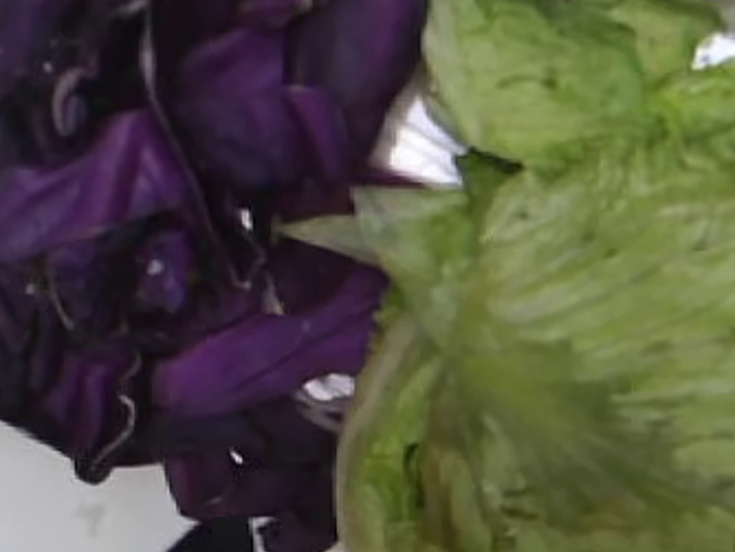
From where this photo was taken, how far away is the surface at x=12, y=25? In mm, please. ~183 mm
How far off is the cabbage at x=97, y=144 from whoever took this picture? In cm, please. ~18.0 cm
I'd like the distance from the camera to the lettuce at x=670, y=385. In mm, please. ~149 mm
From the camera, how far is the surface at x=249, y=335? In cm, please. ~19.4 cm
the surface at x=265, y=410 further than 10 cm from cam Yes
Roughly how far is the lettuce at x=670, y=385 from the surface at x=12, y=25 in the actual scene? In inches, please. ~4.7 in
